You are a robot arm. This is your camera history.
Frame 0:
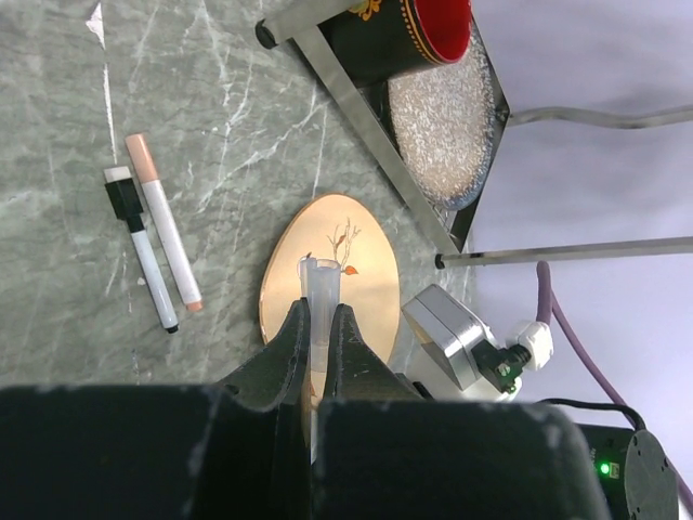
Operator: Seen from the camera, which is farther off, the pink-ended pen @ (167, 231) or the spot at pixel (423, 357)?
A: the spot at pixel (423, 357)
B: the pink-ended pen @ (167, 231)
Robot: B
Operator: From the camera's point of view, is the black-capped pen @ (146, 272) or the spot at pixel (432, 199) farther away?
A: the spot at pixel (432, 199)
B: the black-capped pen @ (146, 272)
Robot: A
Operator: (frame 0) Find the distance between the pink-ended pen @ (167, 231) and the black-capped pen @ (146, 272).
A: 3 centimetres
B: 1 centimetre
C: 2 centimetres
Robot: A
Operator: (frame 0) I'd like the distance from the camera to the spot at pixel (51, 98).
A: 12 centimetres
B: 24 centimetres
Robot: B
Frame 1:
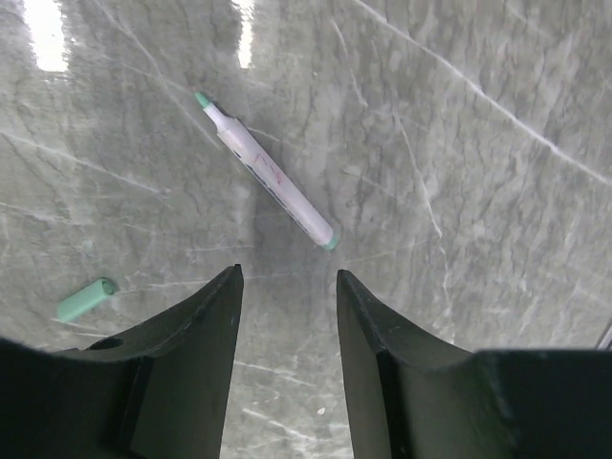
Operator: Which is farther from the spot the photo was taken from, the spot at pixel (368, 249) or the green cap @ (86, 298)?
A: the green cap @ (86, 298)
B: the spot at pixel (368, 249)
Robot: B
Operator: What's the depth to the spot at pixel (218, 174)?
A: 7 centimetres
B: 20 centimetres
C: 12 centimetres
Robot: B
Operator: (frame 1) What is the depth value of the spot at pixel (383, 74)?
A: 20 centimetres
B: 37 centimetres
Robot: A
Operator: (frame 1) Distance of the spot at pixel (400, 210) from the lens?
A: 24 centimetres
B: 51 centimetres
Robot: A
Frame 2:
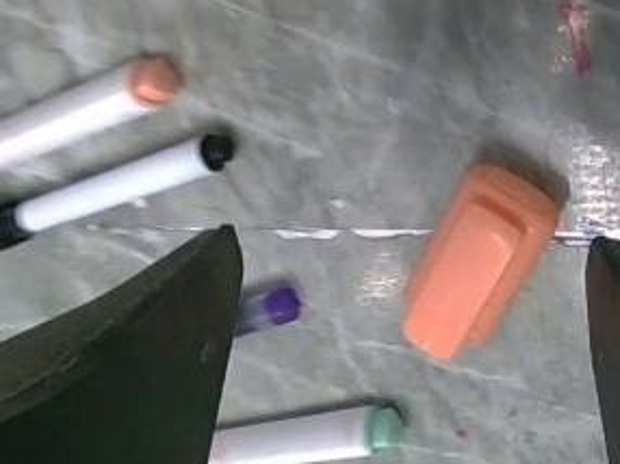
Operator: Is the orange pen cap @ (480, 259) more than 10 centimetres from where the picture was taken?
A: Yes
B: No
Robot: A
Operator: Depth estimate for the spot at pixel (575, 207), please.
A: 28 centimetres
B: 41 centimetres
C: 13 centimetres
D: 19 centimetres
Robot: D
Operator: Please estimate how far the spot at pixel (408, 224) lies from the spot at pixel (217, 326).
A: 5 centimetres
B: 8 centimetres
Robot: B
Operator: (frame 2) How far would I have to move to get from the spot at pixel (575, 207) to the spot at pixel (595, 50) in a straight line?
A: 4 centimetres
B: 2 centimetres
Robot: A
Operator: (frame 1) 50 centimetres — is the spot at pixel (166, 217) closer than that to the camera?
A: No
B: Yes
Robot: B
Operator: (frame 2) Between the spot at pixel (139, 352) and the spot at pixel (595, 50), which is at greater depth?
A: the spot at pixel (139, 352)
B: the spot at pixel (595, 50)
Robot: B
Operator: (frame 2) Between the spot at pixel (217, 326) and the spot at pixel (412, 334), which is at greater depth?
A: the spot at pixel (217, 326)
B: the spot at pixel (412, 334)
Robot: B
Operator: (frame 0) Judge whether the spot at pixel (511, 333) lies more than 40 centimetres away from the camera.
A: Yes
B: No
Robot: B
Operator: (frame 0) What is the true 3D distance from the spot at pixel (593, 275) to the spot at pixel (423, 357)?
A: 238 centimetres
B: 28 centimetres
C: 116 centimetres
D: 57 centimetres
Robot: D
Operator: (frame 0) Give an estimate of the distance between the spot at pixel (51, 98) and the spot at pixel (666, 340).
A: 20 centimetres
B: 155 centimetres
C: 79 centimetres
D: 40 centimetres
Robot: C
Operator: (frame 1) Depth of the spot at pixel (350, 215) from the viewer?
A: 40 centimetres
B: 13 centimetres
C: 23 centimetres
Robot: C
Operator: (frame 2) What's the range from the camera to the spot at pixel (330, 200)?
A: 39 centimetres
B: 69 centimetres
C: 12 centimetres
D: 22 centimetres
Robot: D
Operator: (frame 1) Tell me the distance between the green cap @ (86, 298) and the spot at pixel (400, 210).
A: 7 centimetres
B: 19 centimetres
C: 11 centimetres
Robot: B
